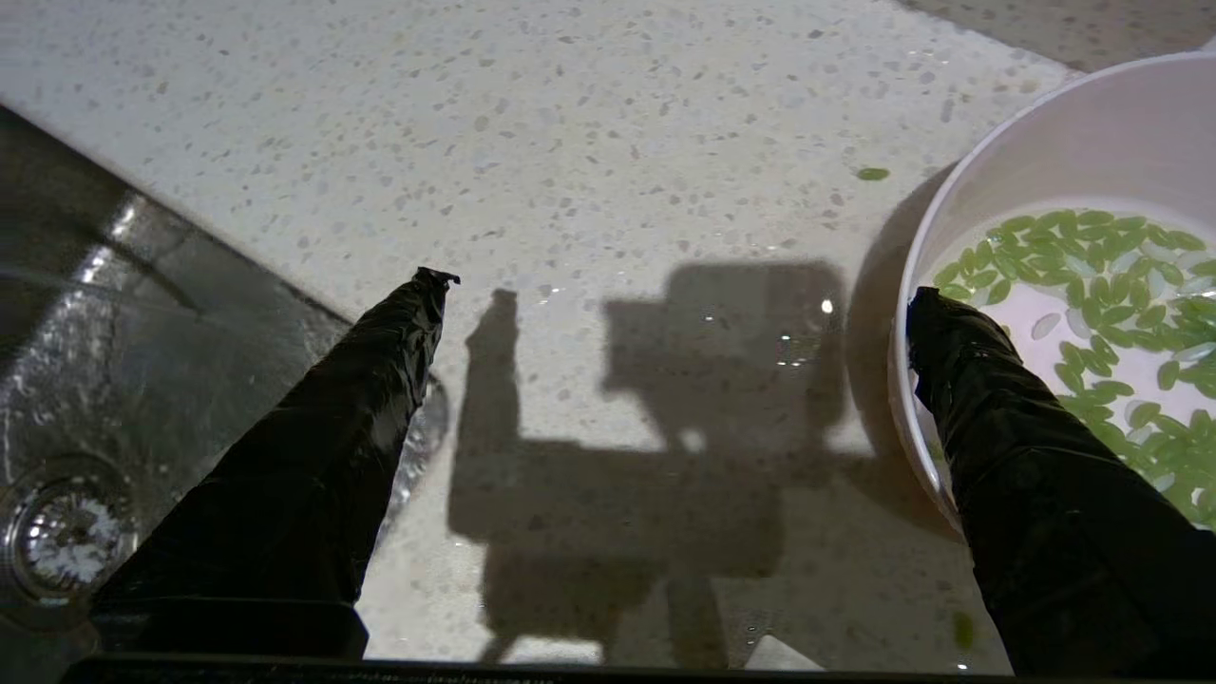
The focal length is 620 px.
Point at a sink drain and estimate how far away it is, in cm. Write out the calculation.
Pixel: (65, 506)
Opposite edges: (67, 455), (67, 627)
Size in pixels = 627 - 455 = 172 px
Actual size: about 11.6 cm
Depth = focal length * actual size / size in pixels = 620 * 11.6 / 172 = 41.8 cm
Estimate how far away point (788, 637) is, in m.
0.152
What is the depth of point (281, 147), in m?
0.192
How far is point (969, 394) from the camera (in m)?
0.093
